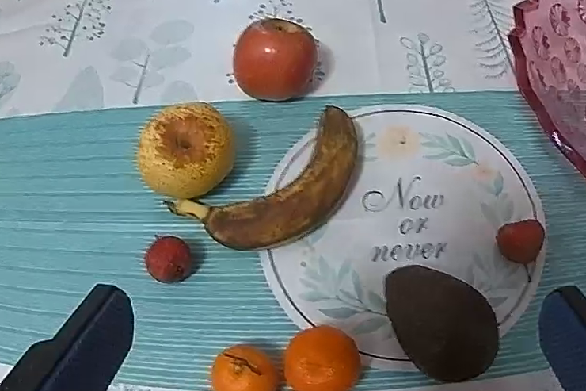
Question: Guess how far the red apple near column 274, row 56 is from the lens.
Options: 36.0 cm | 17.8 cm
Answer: 36.0 cm

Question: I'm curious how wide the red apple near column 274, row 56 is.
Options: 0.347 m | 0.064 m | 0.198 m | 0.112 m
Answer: 0.064 m

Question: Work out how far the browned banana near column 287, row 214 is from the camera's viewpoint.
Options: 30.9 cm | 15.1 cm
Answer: 30.9 cm

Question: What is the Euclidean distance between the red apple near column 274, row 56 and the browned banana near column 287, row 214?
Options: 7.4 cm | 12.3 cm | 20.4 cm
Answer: 12.3 cm

